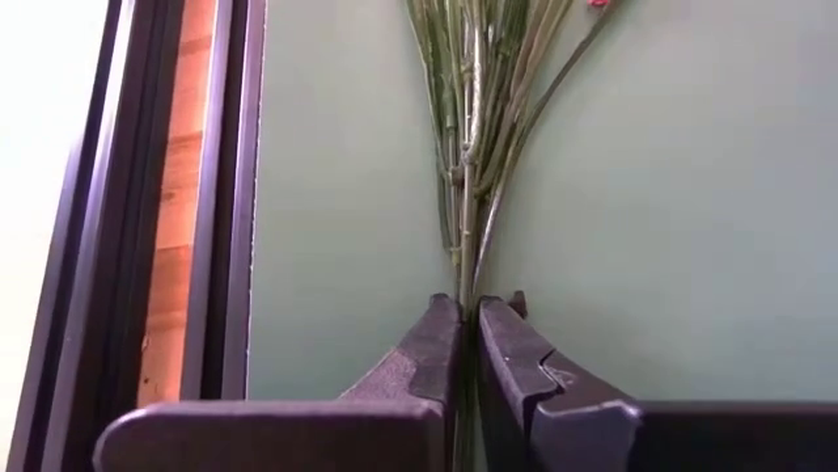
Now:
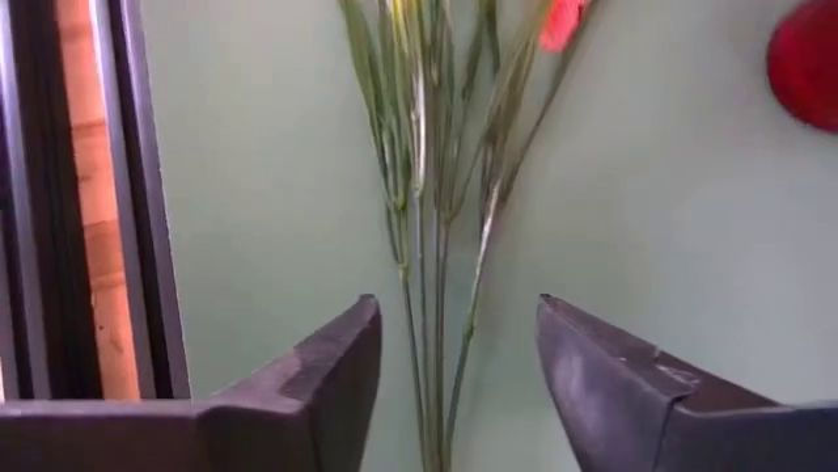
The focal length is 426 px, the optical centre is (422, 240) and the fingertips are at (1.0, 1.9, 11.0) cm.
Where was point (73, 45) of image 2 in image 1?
[189, 58]
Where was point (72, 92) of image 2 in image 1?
[176, 105]
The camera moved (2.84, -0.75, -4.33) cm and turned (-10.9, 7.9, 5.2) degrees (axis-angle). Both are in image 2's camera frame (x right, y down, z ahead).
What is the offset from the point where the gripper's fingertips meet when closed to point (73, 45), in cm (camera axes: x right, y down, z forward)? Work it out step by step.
In image 1: (189, 58)
Lens distortion: small
Corrected for the turn = (189, 58) rotated by (10.9, -7.9, -5.2) degrees = (49, -43)
Disparity in y = -43 − 45 = -88 px
Pixels from centre = -43 − 240 = -283 px
Depth = (focal length × move down − pixels from centre × move ahead) / disparity = (426 × (-0.75) − (-283) × (-4.33)) / (-88) = (-319.5 − 1225.39) / (-88) = -1544.89 / (-88) = 17.6 cm
Right of the camera ≈ -14.6 cm
Down from the camera ≈ -8.2 cm
From the fingertips = (right, down, depth) − fingertips = (-14.6, -8.2, 17.6) − (1.0, 1.9, 11.0) = (-15.6, -10.1, 6.6) cm
Would closing now pinch that exact spot? no
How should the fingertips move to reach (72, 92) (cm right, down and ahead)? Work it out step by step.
In image 1: (176, 105)
Lens distortion: small
Corrected for the turn = (176, 105) rotated by (10.9, -7.9, -5.2) degrees = (46, 20)
Disparity in y = 20 − 92 = -72 px
Pixels from centre = 20 − 240 = -220 px
Depth = (focal length × move down − pixels from centre × move ahead) / disparity = (426 × (-0.75) − (-220) × (-4.33)) / (-72) = (-319.5 − 952.6) / (-72) = -1272.1 / (-72) = 17.7 cm
Right of the camera ≈ -14.8 cm
Down from the camera ≈ -6.2 cm
From the fingertips = (right, down, depth) − fingertips = (-14.8, -6.2, 17.7) − (1.0, 1.9, 11.0) = (-15.8, -8.1, 6.7) cm
Would closing now pinch that exact spot? no
